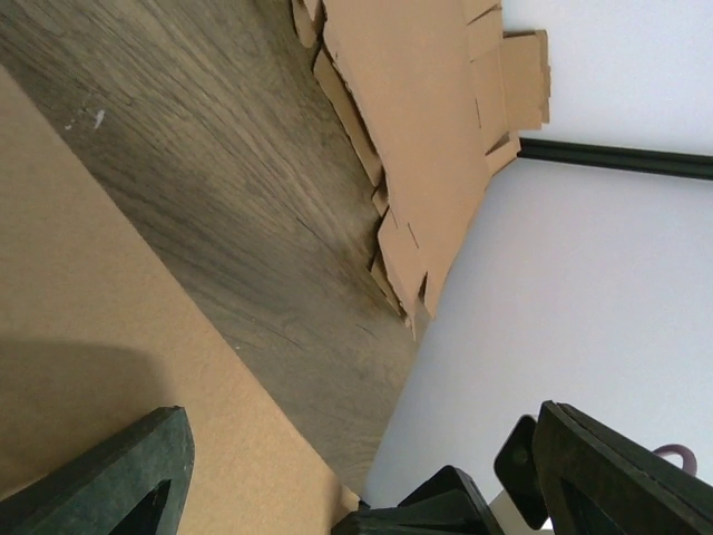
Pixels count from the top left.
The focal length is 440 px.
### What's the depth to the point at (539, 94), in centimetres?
70.0

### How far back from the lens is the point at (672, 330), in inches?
26.1

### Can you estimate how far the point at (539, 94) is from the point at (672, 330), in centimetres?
42.3

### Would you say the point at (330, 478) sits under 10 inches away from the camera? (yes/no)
Yes

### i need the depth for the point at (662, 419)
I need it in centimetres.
62.3

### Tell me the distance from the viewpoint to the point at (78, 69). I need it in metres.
0.231

